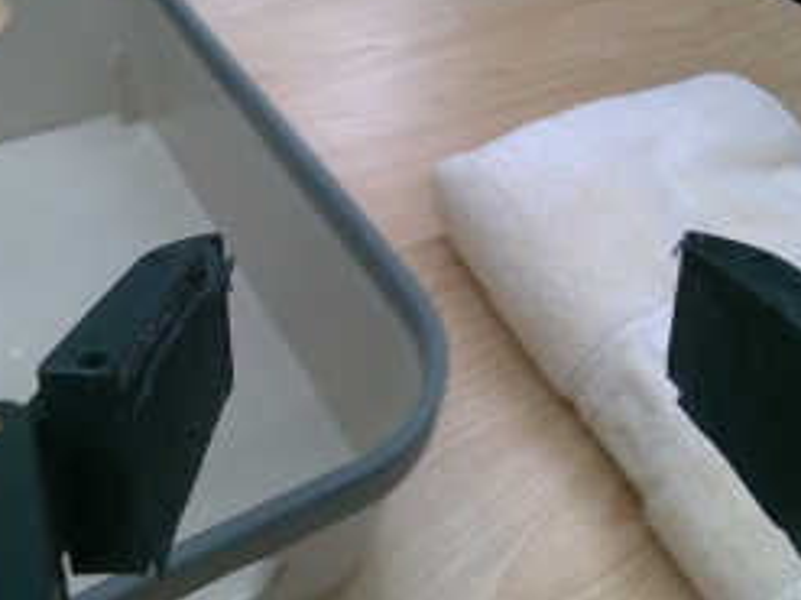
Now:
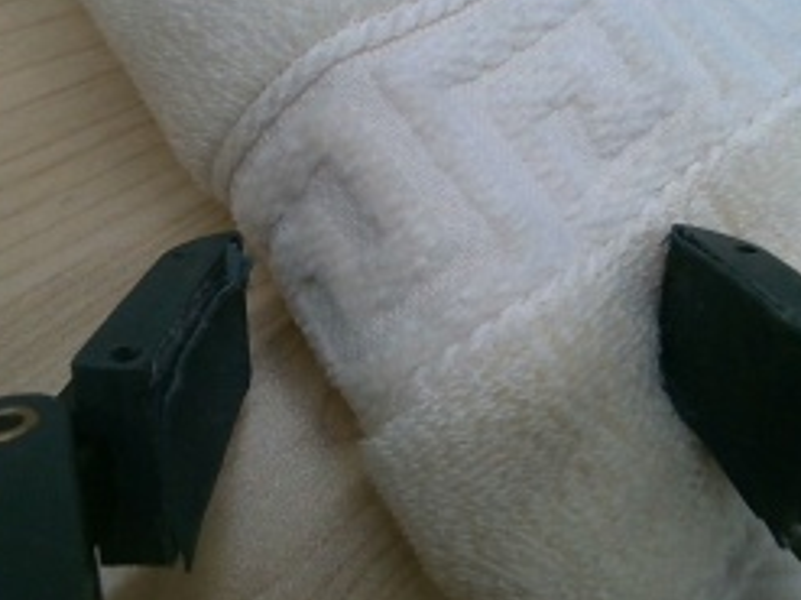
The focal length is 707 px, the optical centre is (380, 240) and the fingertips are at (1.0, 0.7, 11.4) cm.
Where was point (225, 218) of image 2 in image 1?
[565, 403]
